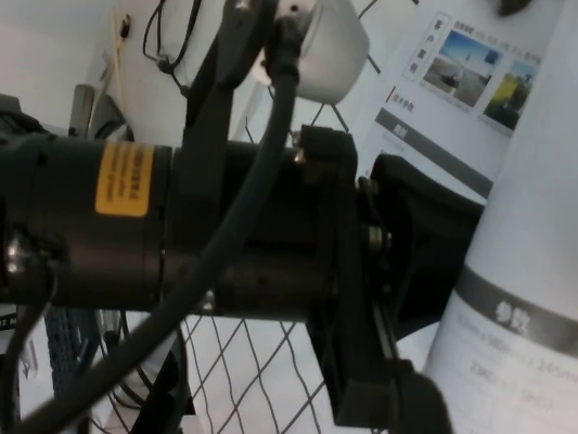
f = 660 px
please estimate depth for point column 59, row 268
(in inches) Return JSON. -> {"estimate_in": 7.7}
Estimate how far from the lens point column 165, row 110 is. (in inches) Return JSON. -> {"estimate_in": 25.7}
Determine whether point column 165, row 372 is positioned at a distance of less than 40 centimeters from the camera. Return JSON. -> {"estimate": false}
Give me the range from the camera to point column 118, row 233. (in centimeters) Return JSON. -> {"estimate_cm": 19.3}
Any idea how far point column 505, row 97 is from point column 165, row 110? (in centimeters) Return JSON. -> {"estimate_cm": 42.3}
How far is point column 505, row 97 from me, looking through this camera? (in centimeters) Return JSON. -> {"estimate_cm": 29.3}
